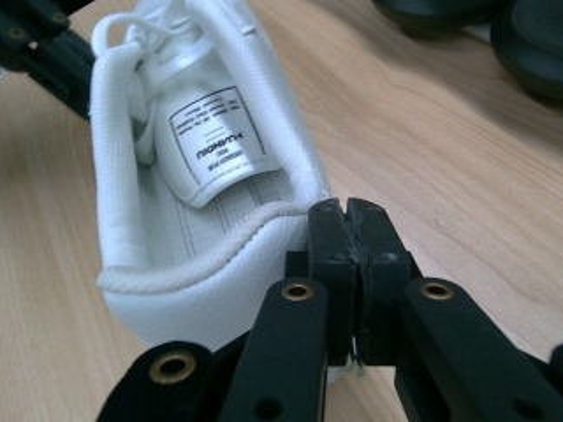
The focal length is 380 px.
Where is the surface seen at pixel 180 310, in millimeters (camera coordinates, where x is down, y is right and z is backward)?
(25, -26, -100)

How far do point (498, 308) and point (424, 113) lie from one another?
115 mm

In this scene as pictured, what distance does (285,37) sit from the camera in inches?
11.25

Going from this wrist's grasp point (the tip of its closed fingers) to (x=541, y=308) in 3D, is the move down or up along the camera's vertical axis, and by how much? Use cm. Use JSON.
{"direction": "down", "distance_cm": 3.3}

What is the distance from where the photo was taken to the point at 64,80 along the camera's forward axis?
0.19 metres

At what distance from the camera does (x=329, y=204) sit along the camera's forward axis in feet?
0.37

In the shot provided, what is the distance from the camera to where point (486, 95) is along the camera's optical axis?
0.677 ft

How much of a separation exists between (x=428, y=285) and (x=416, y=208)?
4.76 inches

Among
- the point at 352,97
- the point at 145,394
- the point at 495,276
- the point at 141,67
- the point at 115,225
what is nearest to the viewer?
the point at 145,394

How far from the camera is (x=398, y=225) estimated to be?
0.601 ft

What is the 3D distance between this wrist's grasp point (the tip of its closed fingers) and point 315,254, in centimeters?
3.2

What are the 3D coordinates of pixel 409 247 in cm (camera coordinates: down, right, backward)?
(1.7, 6.0, -17.6)

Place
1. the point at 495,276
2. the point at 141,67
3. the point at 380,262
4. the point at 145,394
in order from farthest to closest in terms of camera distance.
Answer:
the point at 141,67, the point at 495,276, the point at 380,262, the point at 145,394

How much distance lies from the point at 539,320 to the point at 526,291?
0.01m

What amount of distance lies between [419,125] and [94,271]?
0.20 m

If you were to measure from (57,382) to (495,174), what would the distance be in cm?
23.9

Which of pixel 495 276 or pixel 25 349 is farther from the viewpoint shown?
pixel 25 349

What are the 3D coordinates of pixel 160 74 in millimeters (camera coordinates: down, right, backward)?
(-62, -54, -177)

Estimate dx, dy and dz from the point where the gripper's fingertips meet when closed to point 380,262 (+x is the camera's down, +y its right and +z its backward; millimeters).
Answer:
(4, 2, 35)

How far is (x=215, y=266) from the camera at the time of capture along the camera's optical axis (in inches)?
3.83

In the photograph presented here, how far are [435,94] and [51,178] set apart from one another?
262 millimetres

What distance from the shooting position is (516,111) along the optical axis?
0.20 meters

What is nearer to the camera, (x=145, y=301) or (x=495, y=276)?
(x=145, y=301)

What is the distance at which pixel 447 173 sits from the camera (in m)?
0.19

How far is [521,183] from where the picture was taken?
0.17m

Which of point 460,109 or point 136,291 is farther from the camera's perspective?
point 460,109

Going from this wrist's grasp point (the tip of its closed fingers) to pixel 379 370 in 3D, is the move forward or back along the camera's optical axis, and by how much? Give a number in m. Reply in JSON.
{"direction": "forward", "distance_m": 0.042}
